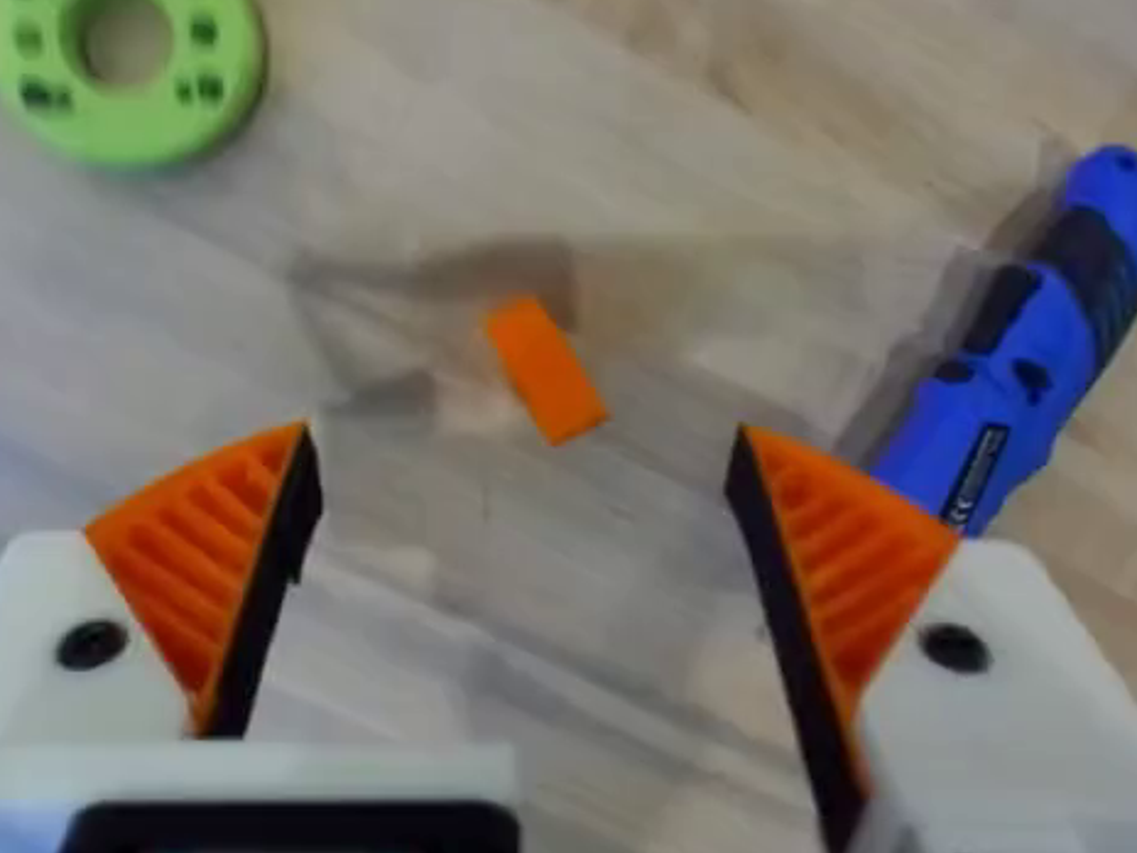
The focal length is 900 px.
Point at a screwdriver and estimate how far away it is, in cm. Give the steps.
Pixel: (1030, 332)
Edges: (983, 298), (1096, 377)
Apparent size = sqrt((1096 - 983)^2 + (377 - 298)^2) = 138 px
Physical size ≈ 4.9 cm
Depth = focal length * physical size / apparent size = 900 * 4.9 / 138 = 32.0 cm
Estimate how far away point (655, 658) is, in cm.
36.8
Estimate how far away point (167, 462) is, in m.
0.339
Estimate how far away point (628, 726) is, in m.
0.372
